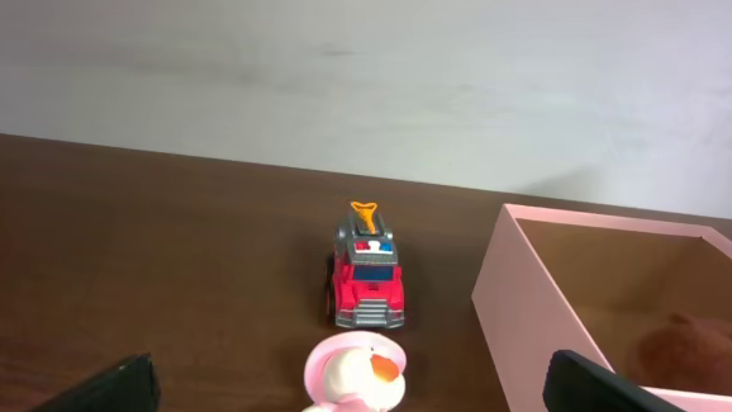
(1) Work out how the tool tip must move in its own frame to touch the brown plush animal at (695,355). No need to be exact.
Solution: Right: 0.26 metres, then down: 0.15 metres, then forward: 0.16 metres
